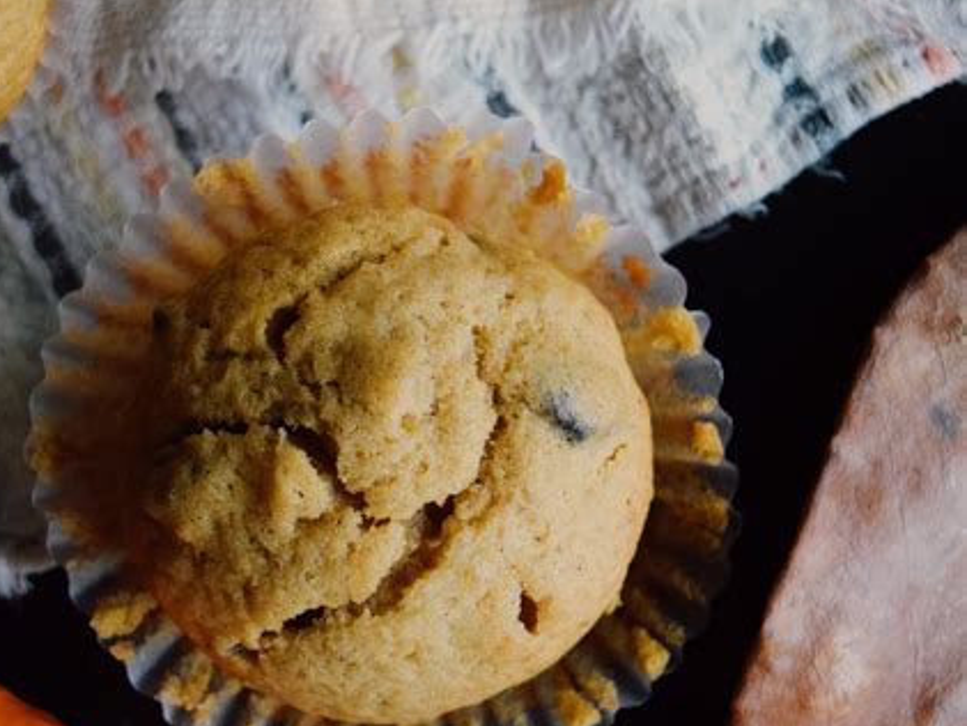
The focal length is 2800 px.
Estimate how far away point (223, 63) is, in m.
0.40
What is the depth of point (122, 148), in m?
0.40
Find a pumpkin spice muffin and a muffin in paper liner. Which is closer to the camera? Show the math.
Pumpkin spice muffin: pixel (382, 465), depth ≈ 35.0 cm
Muffin in paper liner: pixel (462, 194), depth ≈ 38.8 cm
Depths: 35.0 < 38.8
Answer: pumpkin spice muffin
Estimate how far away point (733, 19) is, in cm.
40.2
